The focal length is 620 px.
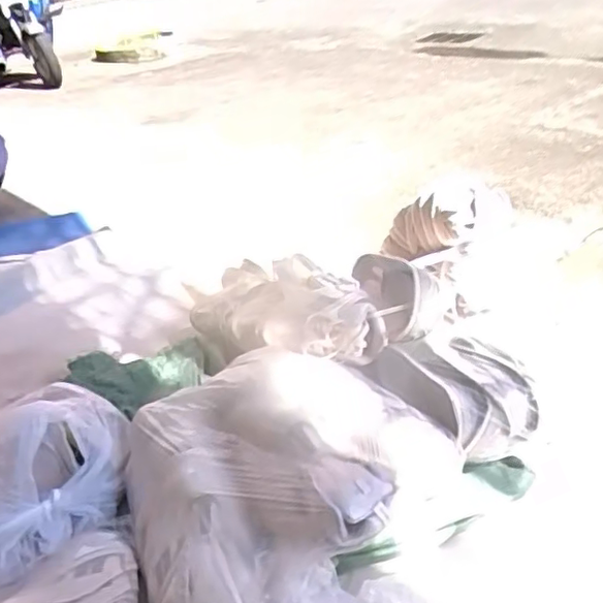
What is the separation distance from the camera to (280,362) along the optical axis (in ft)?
3.220

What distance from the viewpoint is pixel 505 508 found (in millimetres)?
975

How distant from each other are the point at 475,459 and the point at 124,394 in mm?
679

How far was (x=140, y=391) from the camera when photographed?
49.96 inches

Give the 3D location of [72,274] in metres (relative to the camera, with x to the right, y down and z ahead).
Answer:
(-0.690, -0.083, 1.865)

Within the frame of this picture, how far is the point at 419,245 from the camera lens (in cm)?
130.0

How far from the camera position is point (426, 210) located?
4.228ft

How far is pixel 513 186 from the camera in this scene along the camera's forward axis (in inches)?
92.60

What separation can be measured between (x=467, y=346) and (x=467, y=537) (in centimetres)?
30.0

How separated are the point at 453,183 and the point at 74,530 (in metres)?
0.962

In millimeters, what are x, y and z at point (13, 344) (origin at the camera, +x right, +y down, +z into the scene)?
(-708, 106, 1523)

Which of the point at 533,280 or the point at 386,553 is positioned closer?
the point at 386,553

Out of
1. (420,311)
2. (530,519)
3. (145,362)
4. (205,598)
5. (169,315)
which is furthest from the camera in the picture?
(169,315)

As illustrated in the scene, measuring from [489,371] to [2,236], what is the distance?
1748 mm

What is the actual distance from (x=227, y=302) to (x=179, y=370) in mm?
177

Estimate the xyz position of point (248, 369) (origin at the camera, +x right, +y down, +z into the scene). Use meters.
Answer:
(-0.083, 0.106, 0.969)

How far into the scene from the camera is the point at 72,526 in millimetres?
874

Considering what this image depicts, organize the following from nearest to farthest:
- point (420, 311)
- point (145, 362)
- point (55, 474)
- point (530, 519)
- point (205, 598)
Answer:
point (205, 598) → point (55, 474) → point (530, 519) → point (420, 311) → point (145, 362)

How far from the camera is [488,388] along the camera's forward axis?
0.999 m

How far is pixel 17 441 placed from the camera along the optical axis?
78.7 centimetres

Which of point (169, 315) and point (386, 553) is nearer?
point (386, 553)

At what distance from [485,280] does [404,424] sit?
34.6cm

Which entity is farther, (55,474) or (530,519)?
(530,519)
